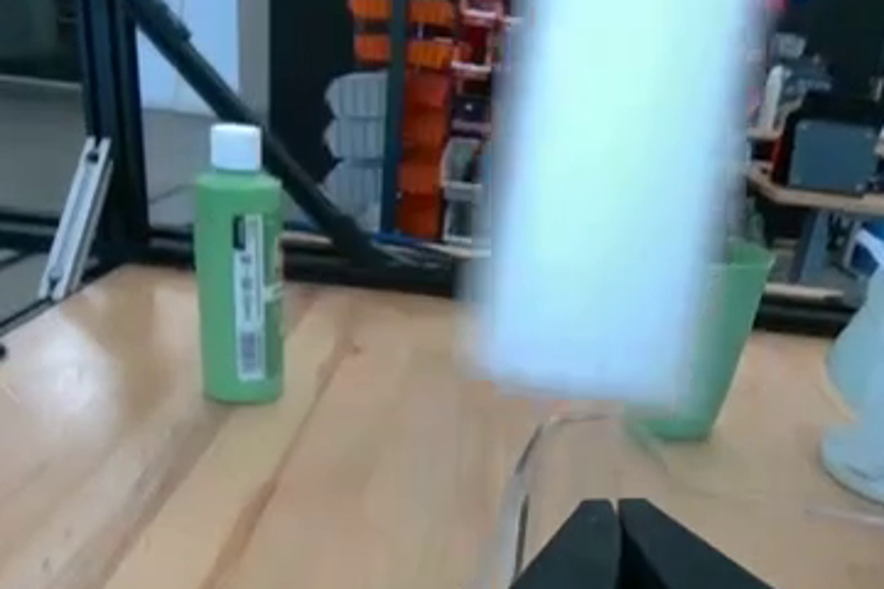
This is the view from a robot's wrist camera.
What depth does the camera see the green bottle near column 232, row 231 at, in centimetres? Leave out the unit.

44.3

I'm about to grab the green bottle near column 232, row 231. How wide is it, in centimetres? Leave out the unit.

4.6

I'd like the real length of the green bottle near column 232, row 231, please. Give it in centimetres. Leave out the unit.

16.1

